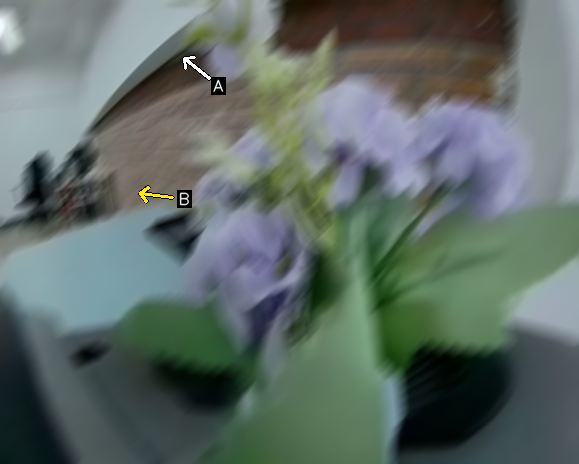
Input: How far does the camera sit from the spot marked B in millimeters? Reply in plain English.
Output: 1302 millimetres, roughly.
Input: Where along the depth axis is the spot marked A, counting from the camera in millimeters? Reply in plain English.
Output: 628 millimetres or so.
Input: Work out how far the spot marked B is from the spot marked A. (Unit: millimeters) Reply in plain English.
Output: I get 1015 millimetres.
